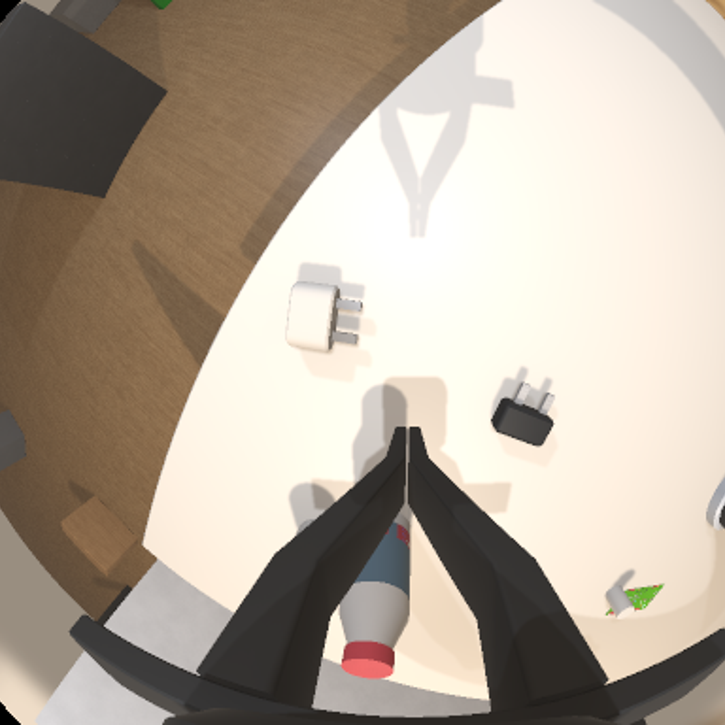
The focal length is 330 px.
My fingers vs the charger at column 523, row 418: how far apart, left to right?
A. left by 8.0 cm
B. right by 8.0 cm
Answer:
B
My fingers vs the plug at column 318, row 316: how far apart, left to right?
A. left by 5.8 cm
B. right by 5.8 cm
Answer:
A
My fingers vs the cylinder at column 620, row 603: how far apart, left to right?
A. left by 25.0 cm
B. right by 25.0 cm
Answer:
B
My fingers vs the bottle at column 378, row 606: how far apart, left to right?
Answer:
Left by 1.7 cm.
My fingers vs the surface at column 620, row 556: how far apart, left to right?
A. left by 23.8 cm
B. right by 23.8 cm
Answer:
B
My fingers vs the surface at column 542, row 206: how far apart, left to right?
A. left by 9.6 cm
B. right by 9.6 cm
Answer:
B
